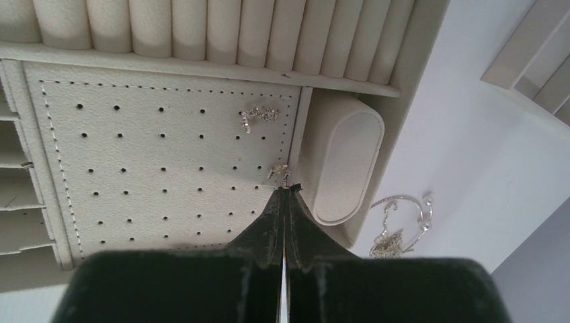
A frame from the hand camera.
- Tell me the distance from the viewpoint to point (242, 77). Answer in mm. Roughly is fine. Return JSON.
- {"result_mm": 119}
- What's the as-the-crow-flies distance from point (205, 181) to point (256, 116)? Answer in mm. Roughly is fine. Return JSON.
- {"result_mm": 40}
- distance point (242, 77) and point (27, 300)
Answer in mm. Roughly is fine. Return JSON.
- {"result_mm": 139}
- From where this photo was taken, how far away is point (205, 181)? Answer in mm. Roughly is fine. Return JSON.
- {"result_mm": 140}
